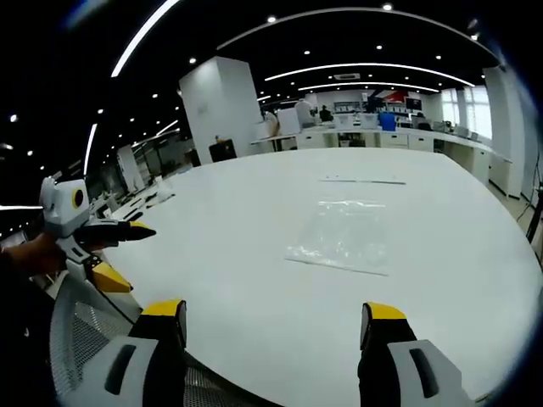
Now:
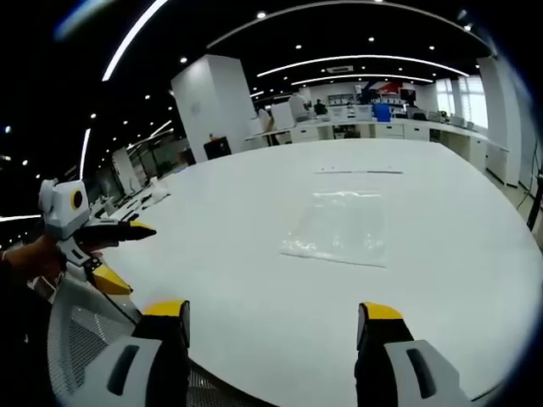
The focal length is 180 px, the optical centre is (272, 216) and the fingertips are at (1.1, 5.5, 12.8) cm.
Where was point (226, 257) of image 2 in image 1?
[230, 260]
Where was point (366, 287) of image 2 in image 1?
[369, 293]
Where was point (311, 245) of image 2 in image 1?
[315, 252]
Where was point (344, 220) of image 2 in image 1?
[348, 229]
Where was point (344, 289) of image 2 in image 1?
[347, 296]
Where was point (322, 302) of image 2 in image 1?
[325, 307]
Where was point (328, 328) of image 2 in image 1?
[331, 332]
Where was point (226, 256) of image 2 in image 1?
[230, 259]
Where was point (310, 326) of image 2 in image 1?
[313, 330]
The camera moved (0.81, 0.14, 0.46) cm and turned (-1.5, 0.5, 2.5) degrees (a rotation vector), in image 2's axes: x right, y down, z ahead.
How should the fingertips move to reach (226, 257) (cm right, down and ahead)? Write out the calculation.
Match in image 1: (230, 260)
Lens distortion: small
Corrected for the turn = (230, 260) rotated by (1.5, -0.5, -2.5) degrees = (230, 257)
Disparity in x = 230 - 226 = 4 px, too small to triangulate
Depth ≈ 31.4 cm
Right of the camera ≈ -8.3 cm
Down from the camera ≈ 7.4 cm
Offset = (right, down, depth) - fingertips = (-8.3, 7.4, 31.4) - (1.1, 5.5, 12.8) = (-9.4, 1.9, 18.6) cm
Is that point where the fingertips would close? no
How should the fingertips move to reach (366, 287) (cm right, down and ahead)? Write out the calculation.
Match in image 1: (369, 293)
Lens distortion: too large to triangulate
Depth ≈ 19.4 cm
Right of the camera ≈ 12.1 cm
Down from the camera ≈ 9.0 cm
Offset = (right, down, depth) - fingertips = (12.1, 9.0, 19.4) - (1.1, 5.5, 12.8) = (11.0, 3.5, 6.6) cm
Is that point where the fingertips would close? no
